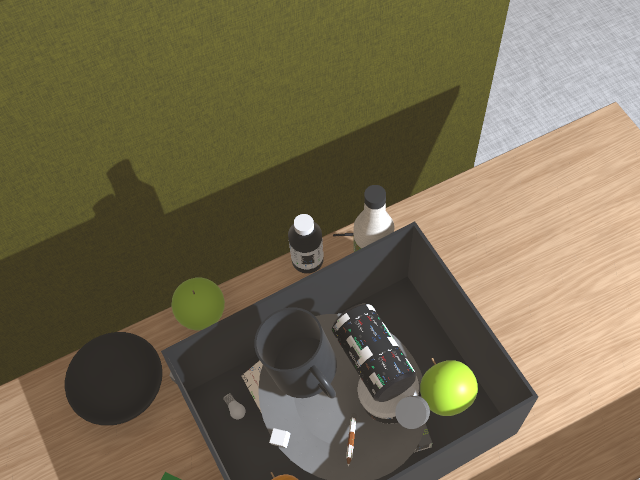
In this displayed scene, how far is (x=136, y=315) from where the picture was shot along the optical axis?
81.80 inches

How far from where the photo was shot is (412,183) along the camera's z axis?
2.196m

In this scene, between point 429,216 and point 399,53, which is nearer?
point 429,216

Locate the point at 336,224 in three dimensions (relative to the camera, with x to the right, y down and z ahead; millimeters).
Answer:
(42, -39, 2183)

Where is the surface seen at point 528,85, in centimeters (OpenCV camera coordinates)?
(60.8, -45.1, 251.5)

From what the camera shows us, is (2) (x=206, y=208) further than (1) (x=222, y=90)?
Yes

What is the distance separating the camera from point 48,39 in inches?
50.12

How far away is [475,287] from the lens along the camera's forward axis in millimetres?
1370

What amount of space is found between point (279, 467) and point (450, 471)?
245 millimetres

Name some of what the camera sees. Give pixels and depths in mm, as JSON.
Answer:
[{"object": "bowl", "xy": [113, 378], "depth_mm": 1316}, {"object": "mug", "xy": [292, 349], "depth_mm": 1199}]

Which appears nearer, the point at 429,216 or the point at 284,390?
the point at 284,390

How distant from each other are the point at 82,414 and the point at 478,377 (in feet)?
1.926

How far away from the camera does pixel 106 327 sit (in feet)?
6.747

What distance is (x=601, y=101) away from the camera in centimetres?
247.8

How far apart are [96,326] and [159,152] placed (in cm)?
60.1

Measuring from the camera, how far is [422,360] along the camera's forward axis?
1313 mm

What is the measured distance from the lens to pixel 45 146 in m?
1.454

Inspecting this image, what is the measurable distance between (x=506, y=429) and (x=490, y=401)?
9.7 centimetres
